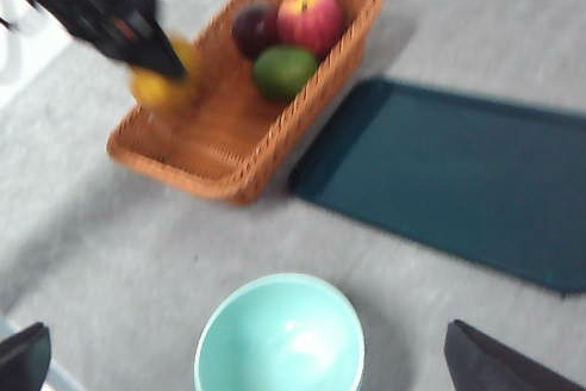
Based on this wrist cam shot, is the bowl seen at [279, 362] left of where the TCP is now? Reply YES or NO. NO
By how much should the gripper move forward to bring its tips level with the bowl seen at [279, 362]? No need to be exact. 24 cm
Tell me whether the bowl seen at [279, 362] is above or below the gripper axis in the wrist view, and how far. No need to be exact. 19 cm down
